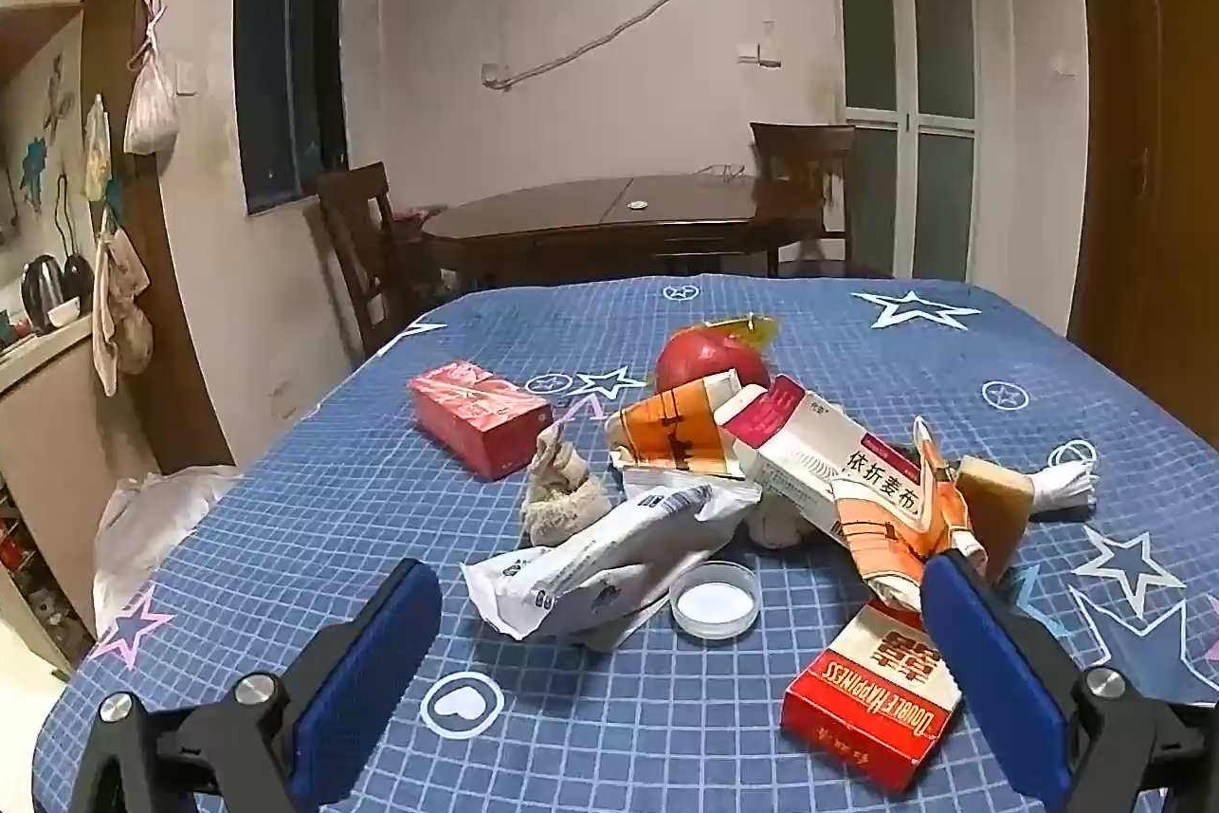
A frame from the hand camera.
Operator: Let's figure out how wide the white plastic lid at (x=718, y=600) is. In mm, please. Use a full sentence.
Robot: The breadth of the white plastic lid at (x=718, y=600) is about 40 mm.
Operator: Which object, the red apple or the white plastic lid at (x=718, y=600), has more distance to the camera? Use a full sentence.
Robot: In this photo, of the red apple and the white plastic lid at (x=718, y=600), the more distant one is the red apple.
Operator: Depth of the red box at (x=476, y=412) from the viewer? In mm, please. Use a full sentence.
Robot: The red box at (x=476, y=412) sits 367 mm from the camera.
